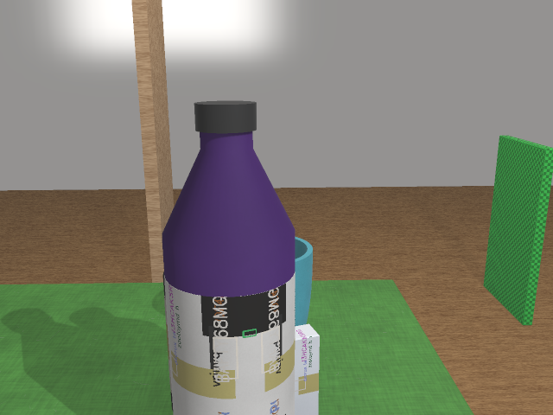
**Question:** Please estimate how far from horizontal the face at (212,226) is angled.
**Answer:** about 64 degrees

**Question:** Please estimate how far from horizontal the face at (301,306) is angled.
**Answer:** about 85 degrees

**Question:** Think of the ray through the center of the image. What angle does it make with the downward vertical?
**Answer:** about 75 degrees

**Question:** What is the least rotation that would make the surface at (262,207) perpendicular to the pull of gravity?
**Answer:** about 64 degrees

